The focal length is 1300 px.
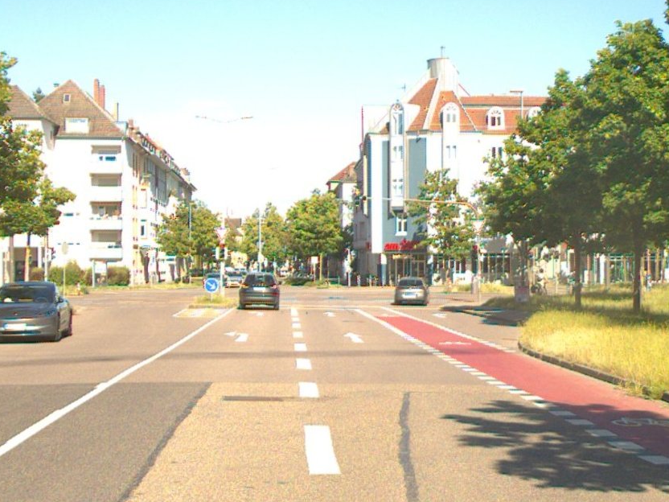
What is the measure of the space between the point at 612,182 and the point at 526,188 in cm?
1301

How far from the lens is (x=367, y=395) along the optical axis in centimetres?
1699

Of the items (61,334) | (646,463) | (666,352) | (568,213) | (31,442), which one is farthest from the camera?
(568,213)

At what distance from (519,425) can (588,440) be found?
130 cm

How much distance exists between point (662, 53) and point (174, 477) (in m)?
29.3

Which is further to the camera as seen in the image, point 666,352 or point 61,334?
point 61,334

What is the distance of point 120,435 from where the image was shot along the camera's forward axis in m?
12.8

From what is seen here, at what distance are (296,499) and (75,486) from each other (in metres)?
1.73

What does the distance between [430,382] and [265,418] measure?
221 inches

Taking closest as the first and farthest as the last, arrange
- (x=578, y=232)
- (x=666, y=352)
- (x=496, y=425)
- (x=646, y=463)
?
1. (x=646, y=463)
2. (x=496, y=425)
3. (x=666, y=352)
4. (x=578, y=232)

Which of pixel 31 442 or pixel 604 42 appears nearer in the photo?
pixel 31 442

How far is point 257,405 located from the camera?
1563 centimetres

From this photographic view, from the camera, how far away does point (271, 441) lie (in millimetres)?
12366

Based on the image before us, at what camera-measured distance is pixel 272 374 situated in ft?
67.9

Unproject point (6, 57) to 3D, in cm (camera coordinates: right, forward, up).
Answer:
(-903, 3666, 510)

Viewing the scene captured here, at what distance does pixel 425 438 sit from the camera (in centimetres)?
1258

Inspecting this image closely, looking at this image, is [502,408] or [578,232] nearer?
[502,408]

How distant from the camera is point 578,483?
9834mm

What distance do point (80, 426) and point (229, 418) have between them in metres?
1.62

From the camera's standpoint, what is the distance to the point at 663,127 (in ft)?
114

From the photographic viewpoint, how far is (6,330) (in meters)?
32.1

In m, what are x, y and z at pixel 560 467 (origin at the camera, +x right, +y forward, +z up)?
(1.85, 10.57, -1.70)

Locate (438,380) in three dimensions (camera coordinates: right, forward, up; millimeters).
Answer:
(1613, 20010, -1917)
